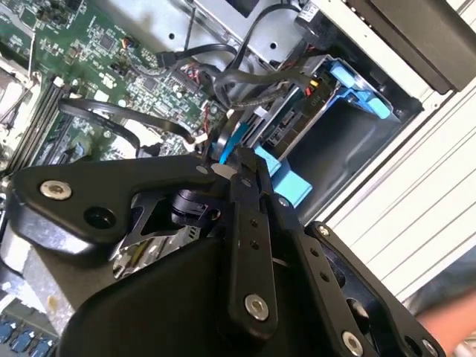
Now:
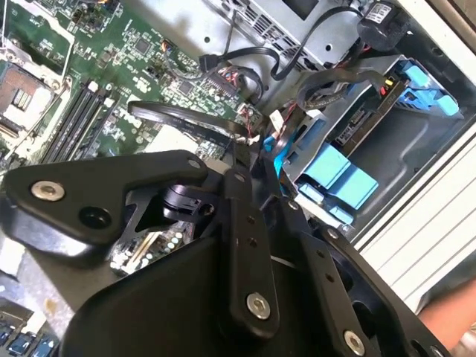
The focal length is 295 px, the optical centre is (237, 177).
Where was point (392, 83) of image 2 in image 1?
[317, 84]
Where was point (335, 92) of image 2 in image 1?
[271, 92]
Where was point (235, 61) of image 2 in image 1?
[200, 57]
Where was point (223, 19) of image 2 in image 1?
[188, 16]
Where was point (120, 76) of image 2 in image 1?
[86, 71]
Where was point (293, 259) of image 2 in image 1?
on the gripper
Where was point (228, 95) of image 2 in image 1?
[192, 92]
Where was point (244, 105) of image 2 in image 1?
[207, 102]
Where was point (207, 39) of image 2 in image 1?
[171, 35]
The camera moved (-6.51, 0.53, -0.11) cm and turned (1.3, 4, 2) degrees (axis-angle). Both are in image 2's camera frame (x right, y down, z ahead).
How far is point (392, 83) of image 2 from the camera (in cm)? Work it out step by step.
Match in image 1: (317, 84)
Lens distortion: small
With the camera's turn undone = (317, 84) rotated by (-1.3, -4, -2) degrees = (292, 90)
Parallax in x = 292 - 392 = -100 px
Pixels from centre = 292 - 237 = 55 px
Depth = (focal length * move right - pixels from centre * move ahead) / parallax = (295 * (-6.51) - 55 * (-0.11)) / (-100) = (-1920.45 - (-6.05)) / (-100) = -1914.4 / (-100) = 19.1 cm
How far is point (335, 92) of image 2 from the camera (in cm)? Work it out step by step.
Match in image 1: (271, 92)
Lens distortion: small
With the camera's turn undone = (271, 92) rotated by (-1.3, -4, -2) degrees = (247, 99)
Parallax in x = 247 - 335 = -88 px
Pixels from centre = 247 - 237 = 10 px
Depth = (focal length * move right - pixels from centre * move ahead) / parallax = (295 * (-6.51) - 10 * (-0.11)) / (-88) = (-1920.45 - (-1.1)) / (-88) = -1919.35 / (-88) = 21.8 cm
